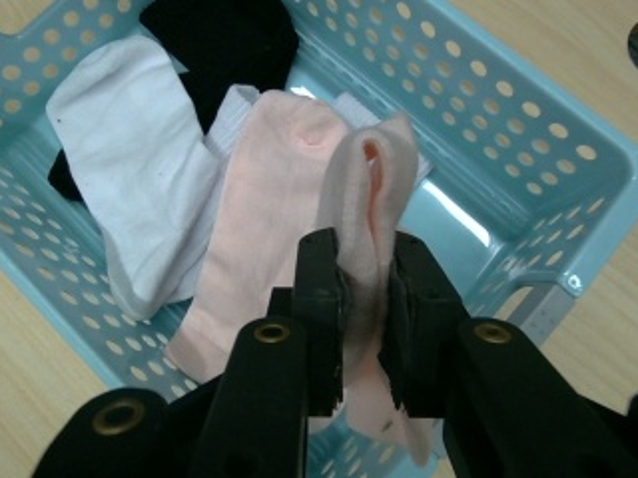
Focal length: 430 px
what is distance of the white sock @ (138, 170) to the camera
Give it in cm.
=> Estimated at 23.7 centimeters.
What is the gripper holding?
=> a pale pink sock
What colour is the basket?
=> The basket is light blue.
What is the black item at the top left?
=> a piece of black fabric, likely a sock
